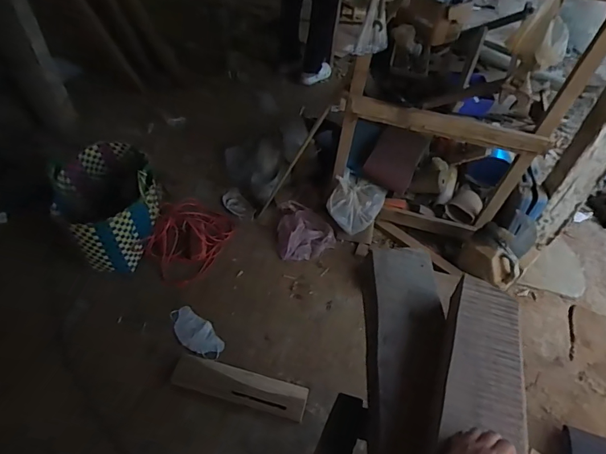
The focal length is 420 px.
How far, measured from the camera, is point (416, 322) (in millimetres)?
781

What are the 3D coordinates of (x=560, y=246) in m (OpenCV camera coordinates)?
(1.232, 0.091, 2.017)

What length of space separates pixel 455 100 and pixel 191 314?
1239 mm

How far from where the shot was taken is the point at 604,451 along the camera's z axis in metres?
0.699

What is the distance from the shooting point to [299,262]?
1.803 meters

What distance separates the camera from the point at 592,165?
62.92 inches

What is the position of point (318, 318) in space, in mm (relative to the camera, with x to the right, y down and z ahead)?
(61, 360, 1652)

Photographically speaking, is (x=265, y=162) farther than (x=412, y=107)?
Yes

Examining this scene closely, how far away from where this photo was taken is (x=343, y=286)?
174.1 cm

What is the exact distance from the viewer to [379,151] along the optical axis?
211.8 cm

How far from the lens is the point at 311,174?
1992 millimetres

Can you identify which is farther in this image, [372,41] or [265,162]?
[265,162]

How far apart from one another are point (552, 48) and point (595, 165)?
70.7 cm

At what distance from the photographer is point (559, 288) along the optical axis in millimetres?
1827

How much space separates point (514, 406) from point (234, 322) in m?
1.145

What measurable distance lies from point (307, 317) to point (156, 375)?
1.916ft

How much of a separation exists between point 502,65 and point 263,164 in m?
1.120

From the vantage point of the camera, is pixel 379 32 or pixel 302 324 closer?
pixel 379 32

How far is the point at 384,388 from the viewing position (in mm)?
715

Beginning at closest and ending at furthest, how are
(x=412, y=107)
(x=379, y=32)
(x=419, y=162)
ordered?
(x=379, y=32) < (x=412, y=107) < (x=419, y=162)

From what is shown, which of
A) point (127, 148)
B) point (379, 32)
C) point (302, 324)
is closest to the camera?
point (379, 32)

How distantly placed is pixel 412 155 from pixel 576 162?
66.3 centimetres

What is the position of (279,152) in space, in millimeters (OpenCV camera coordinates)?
(-119, -375, 2096)
